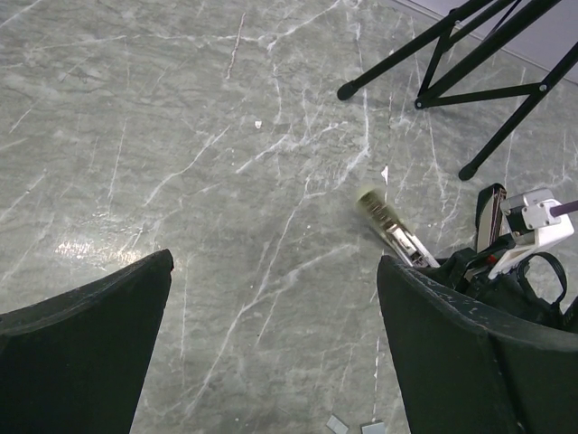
1. Depth of the point at (258, 162) from the viewer? Roughly is fine. Use a full sentence.
The estimated depth of the point at (258, 162) from the camera is 41 centimeters.
2. Let me know the depth of the point at (101, 344). Roughly is fine. Use a full sentence.
Along the camera's viewing axis, the point at (101, 344) is 9 centimeters out.
3. How far away from the viewer does the stapler at (395, 233) sit? Roughly is fine. Use a full sentence.
The stapler at (395, 233) has a depth from the camera of 42 centimeters.
4. How much distance separates the camera from the point at (112, 115)? Roughly is fine. Use a full sentence.
Seen from the camera, the point at (112, 115) lies at a depth of 37 centimeters.
5. Is the distance from the camera to the point at (488, 408) smaller than the distance from the camera to the point at (149, 155)?
Yes
